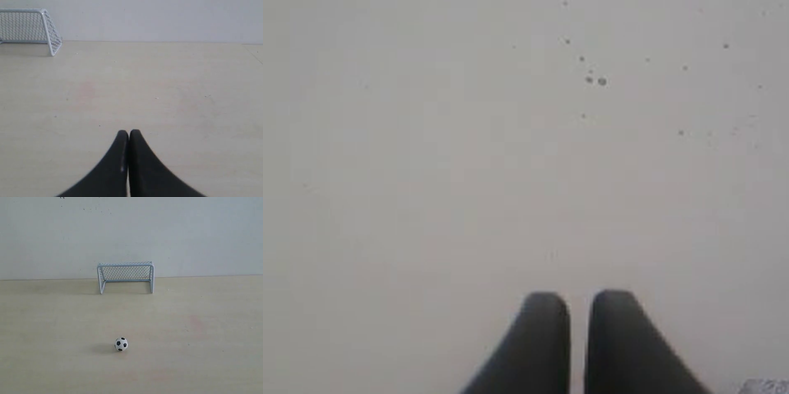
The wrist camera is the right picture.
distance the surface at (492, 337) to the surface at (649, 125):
21.2 cm
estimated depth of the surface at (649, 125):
60.6 cm
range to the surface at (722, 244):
64.3 cm
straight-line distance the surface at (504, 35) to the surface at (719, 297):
27.3 cm
